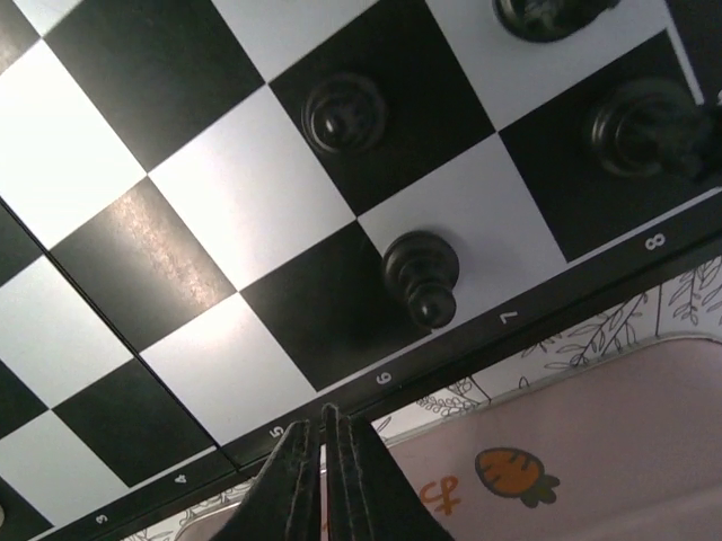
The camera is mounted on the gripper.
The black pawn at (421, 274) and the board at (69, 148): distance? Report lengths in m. roughly 0.077 m
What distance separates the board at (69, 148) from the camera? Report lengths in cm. roughly 9.6 cm
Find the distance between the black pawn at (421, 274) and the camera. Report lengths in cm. roughly 9.2 cm
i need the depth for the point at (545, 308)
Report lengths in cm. roughly 10.7 cm
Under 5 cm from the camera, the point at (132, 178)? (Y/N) N
